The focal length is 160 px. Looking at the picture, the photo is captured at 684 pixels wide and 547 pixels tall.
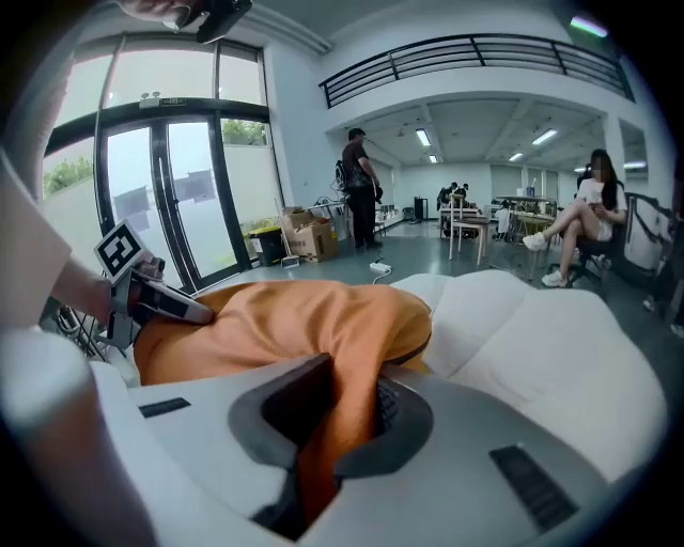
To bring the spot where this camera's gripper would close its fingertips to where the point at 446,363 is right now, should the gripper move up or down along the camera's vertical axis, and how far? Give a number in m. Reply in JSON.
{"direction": "down", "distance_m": 0.168}

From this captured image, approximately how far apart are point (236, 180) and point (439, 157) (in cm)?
662.4

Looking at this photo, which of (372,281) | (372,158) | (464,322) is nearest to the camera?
(464,322)

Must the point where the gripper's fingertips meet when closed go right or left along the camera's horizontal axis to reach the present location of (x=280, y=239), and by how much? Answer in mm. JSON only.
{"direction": "left", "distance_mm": 867}

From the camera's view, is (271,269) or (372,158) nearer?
(271,269)

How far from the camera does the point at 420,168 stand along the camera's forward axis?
5584mm

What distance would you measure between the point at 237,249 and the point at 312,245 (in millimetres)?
1163

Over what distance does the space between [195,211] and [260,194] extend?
3.417 ft

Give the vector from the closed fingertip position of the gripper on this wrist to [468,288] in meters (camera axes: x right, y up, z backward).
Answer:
(0.370, 0.016, -0.272)

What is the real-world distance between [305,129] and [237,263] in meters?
2.664

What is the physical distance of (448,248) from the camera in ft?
6.219

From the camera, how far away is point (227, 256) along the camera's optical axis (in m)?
2.075

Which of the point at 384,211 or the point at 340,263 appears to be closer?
the point at 340,263

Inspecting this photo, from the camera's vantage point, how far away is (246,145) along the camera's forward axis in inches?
75.83

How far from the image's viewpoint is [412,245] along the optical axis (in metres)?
2.246

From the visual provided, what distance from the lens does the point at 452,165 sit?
15.944 feet

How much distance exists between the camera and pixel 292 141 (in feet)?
7.268

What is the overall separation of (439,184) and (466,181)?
3.627 ft

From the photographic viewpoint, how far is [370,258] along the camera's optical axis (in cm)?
196.0

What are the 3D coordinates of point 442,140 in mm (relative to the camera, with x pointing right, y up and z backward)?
(3080, 3997, -3431)

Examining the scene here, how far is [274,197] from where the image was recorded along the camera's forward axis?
8.286ft

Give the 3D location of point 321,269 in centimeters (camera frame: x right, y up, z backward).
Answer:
(-19.9, 6.7, -182.6)

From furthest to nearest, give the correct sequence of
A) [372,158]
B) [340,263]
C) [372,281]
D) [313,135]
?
[372,158] → [313,135] → [340,263] → [372,281]

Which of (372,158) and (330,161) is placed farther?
(372,158)

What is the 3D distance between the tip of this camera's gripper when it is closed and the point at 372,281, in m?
1.282

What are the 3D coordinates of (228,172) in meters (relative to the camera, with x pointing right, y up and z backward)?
(-1.600, 1.498, -1.834)

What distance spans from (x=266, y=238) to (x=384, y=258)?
163.1cm
